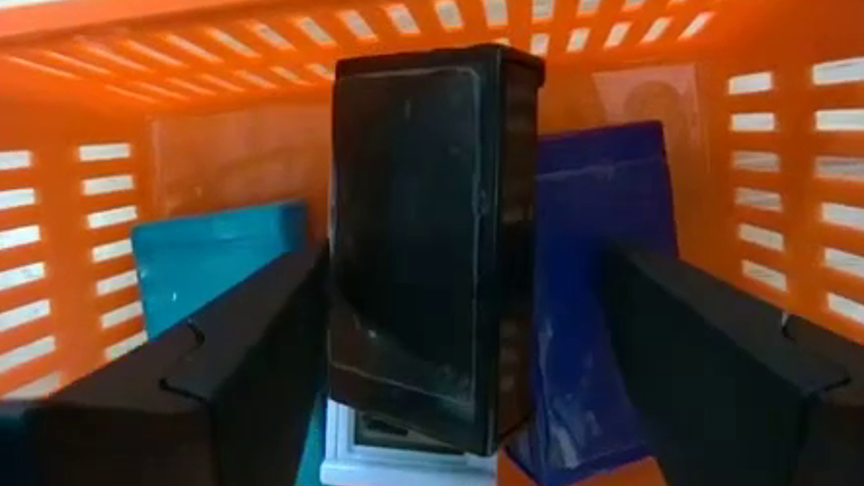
**depth of the basket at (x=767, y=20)**
About 107 mm from the camera.

**Which way, and how far, should the hand shift sideways to be centered on the basket?**
Roughly 48 mm to the right for the basket.

**In this wrist-cam shot, should you move up or down to point straight at the basket?**
Needs to go up.

